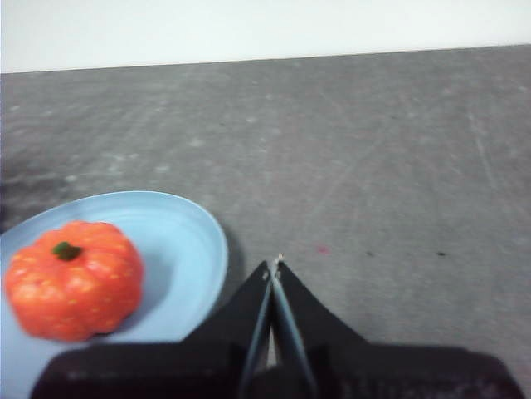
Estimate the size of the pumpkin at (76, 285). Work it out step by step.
Physical span ~ 7.7 cm
Opposite edges: (53, 229), (96, 334)
Span in pixels = sqrt((96 - 53)**2 + (334 - 229)**2) = 113 px
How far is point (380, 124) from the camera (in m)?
0.466
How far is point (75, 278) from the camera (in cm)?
22.2
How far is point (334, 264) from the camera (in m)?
0.286
